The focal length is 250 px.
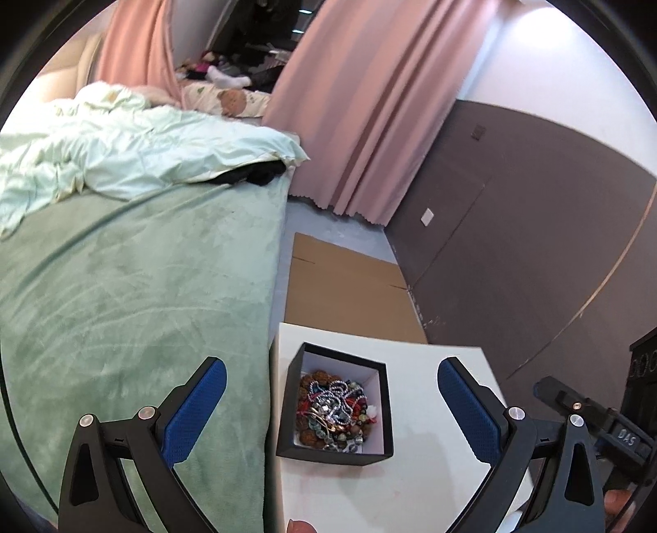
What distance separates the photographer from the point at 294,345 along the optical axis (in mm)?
323

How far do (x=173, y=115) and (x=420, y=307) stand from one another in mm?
1488

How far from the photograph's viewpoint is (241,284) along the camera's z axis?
0.364m

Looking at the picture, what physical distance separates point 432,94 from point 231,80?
126.5 centimetres

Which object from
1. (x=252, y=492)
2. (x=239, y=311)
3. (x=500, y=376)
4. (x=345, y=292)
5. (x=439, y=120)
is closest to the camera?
(x=252, y=492)

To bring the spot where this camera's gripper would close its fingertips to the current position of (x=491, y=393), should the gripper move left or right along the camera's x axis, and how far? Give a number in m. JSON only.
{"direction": "right", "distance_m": 0.059}

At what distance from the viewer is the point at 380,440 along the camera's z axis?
0.224 m

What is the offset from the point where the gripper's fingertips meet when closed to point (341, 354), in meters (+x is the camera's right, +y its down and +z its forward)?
(0.012, 0.041, 0.140)

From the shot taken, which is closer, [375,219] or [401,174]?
[401,174]

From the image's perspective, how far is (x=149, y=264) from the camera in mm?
308

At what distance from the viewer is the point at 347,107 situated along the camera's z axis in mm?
1233

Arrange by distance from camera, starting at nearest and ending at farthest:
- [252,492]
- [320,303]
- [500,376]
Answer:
[252,492]
[500,376]
[320,303]

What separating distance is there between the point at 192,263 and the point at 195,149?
38.7 centimetres

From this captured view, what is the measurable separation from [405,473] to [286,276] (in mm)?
948

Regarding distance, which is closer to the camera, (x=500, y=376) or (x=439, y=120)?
(x=500, y=376)

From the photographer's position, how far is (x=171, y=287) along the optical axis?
0.989 feet

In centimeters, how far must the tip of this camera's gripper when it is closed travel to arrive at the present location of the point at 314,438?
15.2

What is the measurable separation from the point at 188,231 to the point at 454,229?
116.0 centimetres

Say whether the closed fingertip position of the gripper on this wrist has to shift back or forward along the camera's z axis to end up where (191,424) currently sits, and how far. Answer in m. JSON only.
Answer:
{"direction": "back", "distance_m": 0.061}

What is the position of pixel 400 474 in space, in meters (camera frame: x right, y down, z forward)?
(0.084, 0.229, 0.235)

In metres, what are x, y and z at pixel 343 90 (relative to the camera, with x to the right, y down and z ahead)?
(0.073, -1.133, 1.147)

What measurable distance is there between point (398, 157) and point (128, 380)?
5.523ft

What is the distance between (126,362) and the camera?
201 millimetres

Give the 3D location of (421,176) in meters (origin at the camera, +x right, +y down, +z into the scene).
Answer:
(0.614, -0.732, 1.520)

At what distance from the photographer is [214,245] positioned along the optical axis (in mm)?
400

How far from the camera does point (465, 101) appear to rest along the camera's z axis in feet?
3.701

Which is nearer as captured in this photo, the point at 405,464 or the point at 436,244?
the point at 405,464
